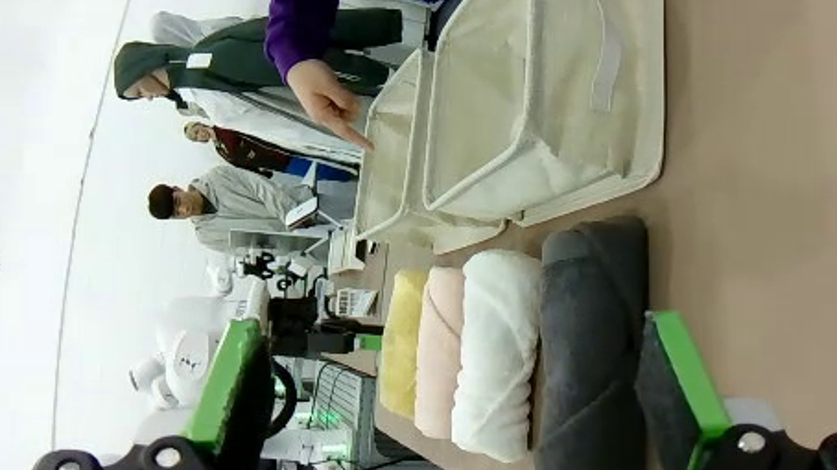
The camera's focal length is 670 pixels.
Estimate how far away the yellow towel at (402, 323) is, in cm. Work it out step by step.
True size ≈ 21.3 cm
Opposite edges: (394, 412), (408, 270)
Size in the image = sqrt((408 - 394)^2 + (412 - 270)^2) = 143 px
Distance from the camera = focal length * true size / size in the image = 670 * 21.3 / 143 = 99.8 cm
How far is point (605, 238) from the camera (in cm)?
51.1
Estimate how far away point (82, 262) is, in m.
4.888
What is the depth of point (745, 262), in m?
0.425
